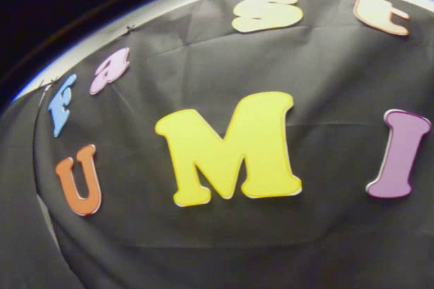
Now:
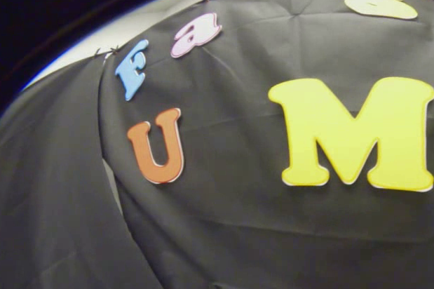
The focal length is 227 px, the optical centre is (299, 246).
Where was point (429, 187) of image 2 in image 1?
[298, 190]
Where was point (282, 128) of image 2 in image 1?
[168, 157]
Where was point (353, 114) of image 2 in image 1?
[222, 136]
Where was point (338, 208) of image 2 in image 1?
[227, 221]
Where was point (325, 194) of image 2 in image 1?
[212, 210]
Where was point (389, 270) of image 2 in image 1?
[289, 272]
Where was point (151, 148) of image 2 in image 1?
[75, 182]
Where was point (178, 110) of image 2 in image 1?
[93, 146]
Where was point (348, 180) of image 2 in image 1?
[226, 195]
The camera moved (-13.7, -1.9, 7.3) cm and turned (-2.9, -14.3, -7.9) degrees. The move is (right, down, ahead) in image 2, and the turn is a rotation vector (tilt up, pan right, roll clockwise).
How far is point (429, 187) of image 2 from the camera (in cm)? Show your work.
Match in image 1: (298, 190)
Lens distortion: too large to triangulate
Estimated depth ≈ 43.8 cm
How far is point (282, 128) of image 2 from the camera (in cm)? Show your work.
Match in image 1: (168, 157)
Lens distortion: too large to triangulate
Estimated depth ≈ 45.0 cm
